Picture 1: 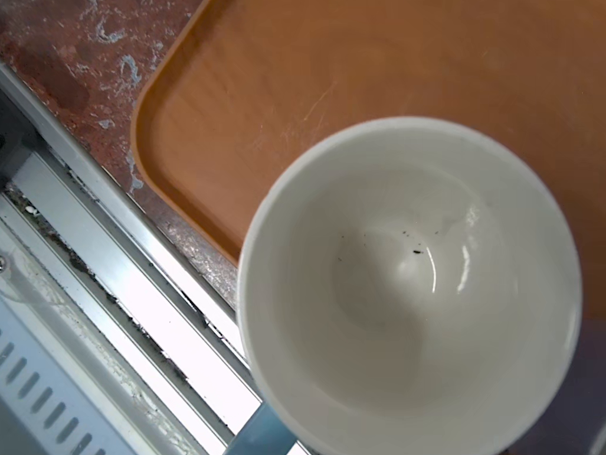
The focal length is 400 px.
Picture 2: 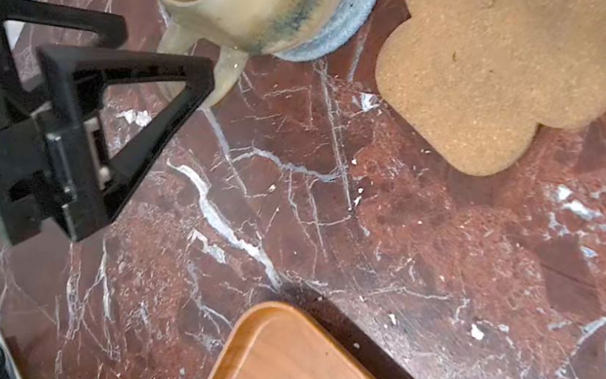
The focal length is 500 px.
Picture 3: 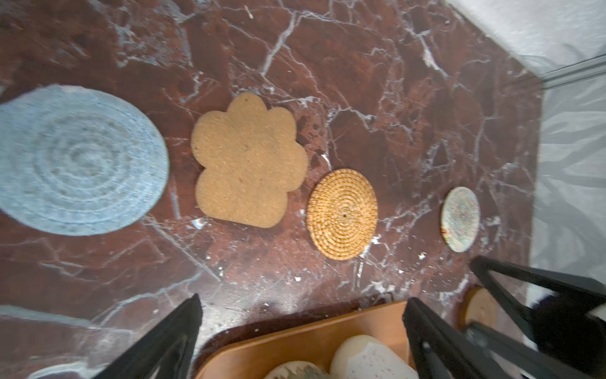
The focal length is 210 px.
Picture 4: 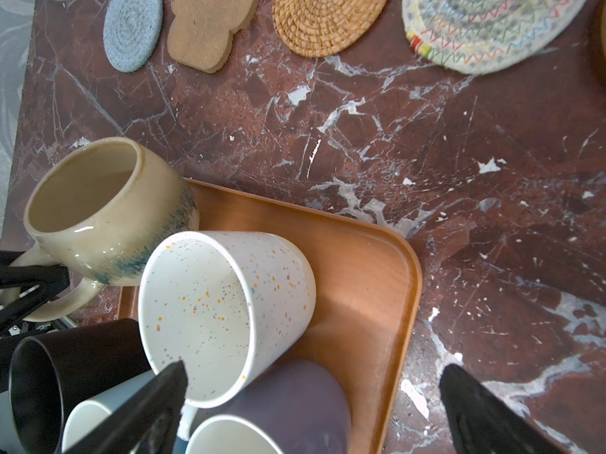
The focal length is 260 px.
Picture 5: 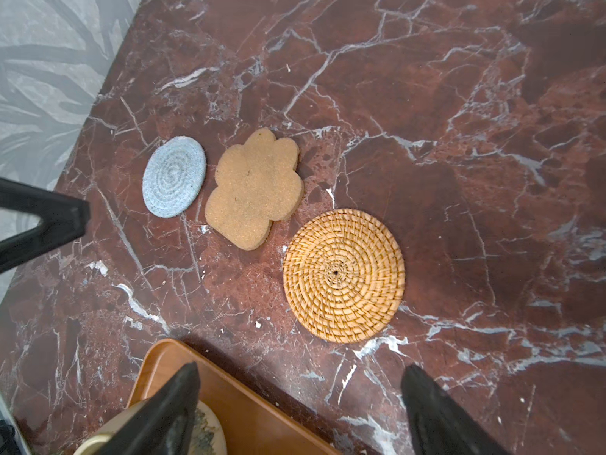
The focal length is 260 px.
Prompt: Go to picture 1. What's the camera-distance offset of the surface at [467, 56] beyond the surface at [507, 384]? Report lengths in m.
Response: 0.104

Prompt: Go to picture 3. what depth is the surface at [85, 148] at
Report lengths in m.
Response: 0.161

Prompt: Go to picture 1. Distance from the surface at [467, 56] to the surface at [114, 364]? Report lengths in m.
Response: 0.237

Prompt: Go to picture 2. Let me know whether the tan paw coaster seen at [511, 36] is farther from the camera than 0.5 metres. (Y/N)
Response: N

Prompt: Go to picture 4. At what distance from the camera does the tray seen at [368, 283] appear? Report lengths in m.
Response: 0.193

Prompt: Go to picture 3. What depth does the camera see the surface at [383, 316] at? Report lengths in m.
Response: 0.302

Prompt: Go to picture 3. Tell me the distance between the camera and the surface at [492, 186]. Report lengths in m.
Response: 0.430

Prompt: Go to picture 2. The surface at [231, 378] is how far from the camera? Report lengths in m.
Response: 0.318

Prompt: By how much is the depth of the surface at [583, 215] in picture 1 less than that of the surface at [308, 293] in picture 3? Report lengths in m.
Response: 0.068

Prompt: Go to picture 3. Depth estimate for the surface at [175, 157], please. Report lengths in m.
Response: 0.192

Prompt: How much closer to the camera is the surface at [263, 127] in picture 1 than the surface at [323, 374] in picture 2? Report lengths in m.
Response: 0.072

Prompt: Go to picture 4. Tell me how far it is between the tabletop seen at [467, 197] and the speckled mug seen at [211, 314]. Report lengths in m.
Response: 0.201

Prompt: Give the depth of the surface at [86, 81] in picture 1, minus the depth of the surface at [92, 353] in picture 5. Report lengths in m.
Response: -0.088

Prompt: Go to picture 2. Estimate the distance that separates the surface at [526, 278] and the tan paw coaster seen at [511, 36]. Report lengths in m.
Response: 0.106

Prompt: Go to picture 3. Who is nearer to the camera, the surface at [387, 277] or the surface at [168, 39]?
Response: surface at [168, 39]

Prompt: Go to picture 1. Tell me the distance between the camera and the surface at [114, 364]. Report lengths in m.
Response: 0.218

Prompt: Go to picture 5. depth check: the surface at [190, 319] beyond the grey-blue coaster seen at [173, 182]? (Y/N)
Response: N

